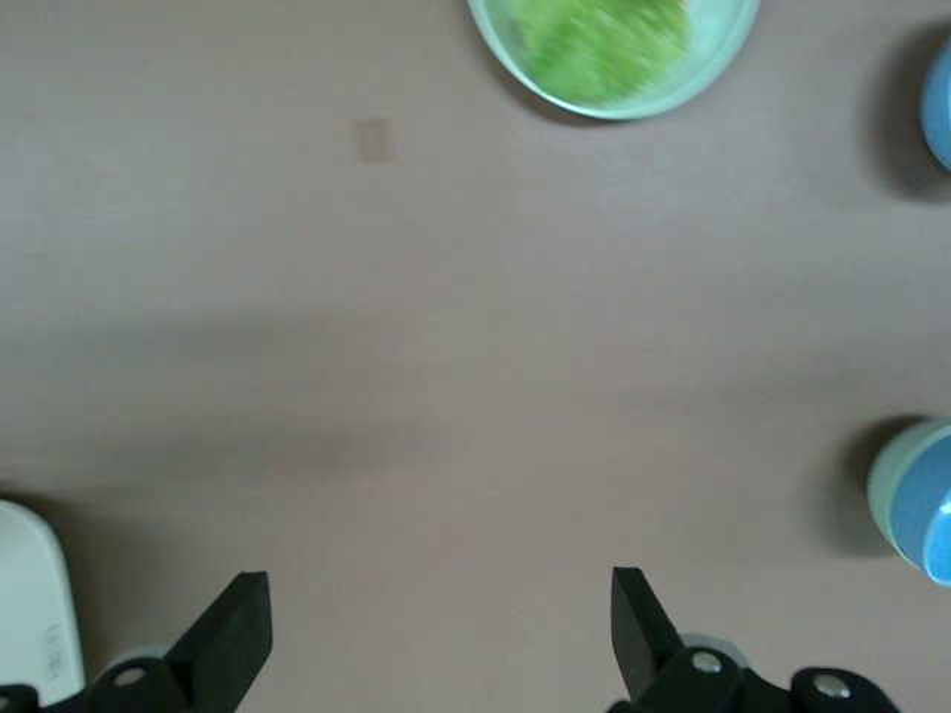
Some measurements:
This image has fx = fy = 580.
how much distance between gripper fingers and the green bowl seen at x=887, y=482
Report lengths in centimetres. It's 44 centimetres.
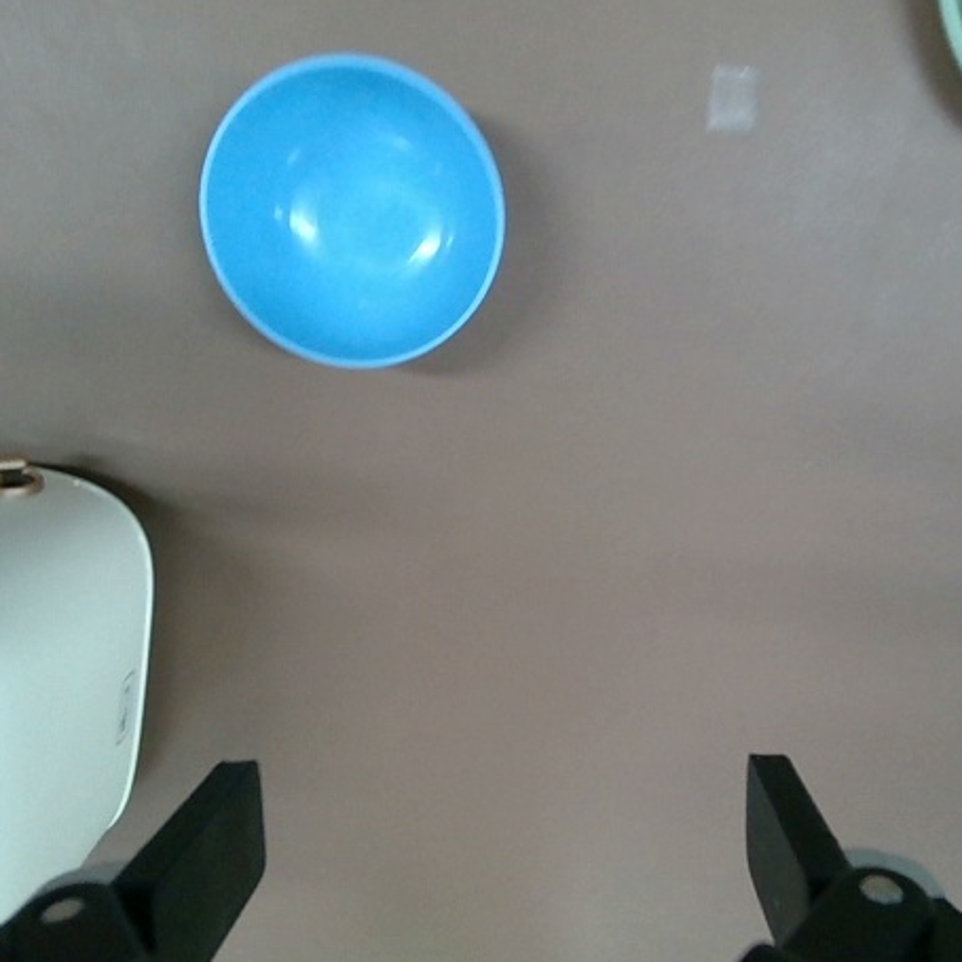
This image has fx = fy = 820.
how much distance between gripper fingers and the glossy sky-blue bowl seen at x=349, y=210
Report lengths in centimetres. It's 32 centimetres.
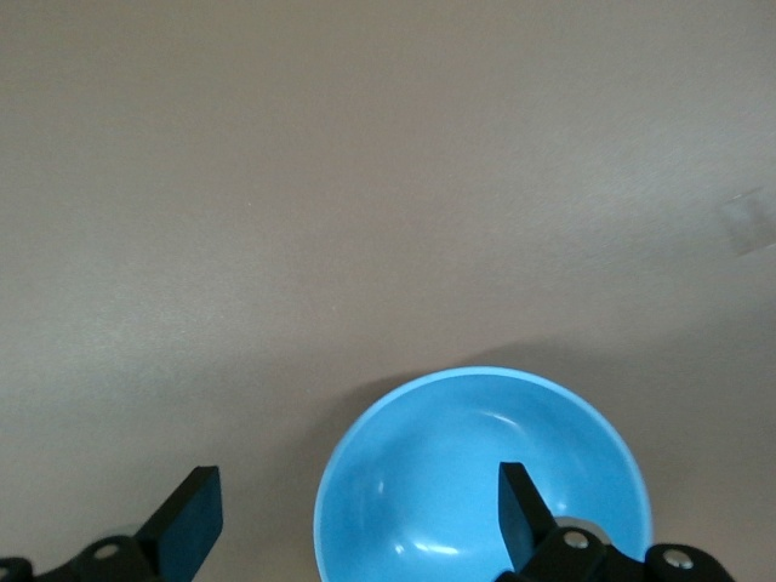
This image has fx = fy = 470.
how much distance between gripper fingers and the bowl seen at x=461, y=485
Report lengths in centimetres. It's 8 centimetres.
